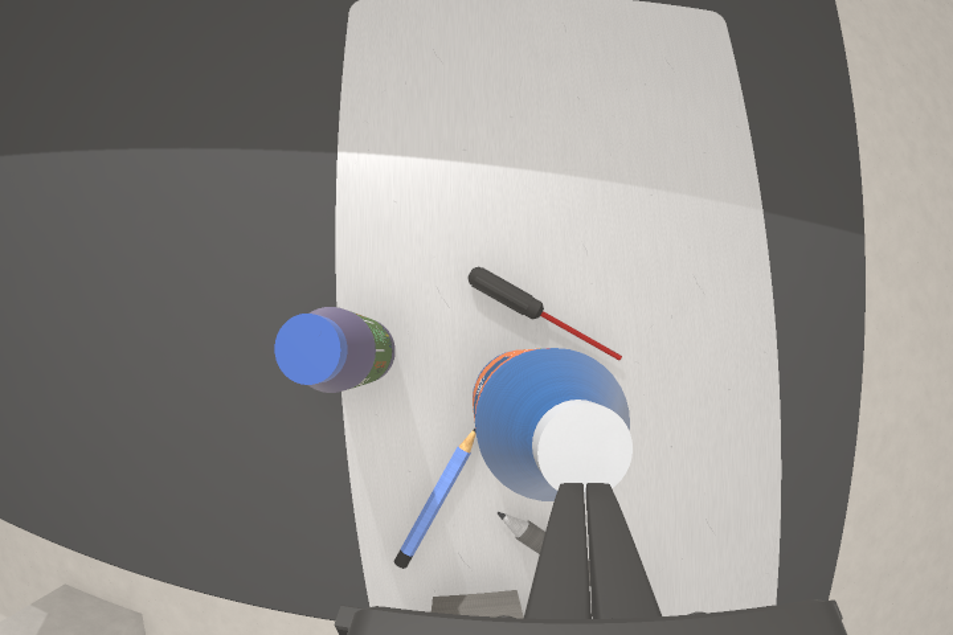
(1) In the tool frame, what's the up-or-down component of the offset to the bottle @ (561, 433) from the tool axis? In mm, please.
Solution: up 5
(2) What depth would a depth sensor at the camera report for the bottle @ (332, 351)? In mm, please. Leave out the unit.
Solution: 203
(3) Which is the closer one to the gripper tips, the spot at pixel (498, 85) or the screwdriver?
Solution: screwdriver
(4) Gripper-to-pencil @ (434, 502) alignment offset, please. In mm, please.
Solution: left 85; down 140
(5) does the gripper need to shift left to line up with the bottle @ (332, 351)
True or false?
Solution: true
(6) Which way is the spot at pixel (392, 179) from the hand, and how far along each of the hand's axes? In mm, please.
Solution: left 119; up 45; forward 236
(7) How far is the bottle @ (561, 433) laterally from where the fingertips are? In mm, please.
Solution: left 6
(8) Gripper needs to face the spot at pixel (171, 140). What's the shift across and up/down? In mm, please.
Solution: left 301; up 93
